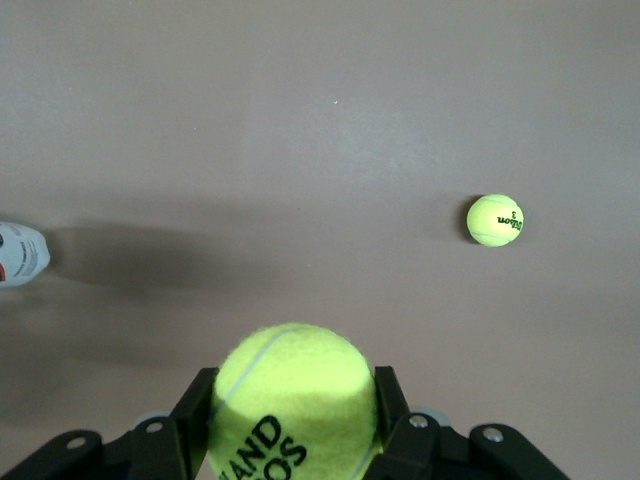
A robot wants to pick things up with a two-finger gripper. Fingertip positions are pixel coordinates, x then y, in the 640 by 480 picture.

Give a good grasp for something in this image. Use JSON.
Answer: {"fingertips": [[482, 252], [500, 186]]}

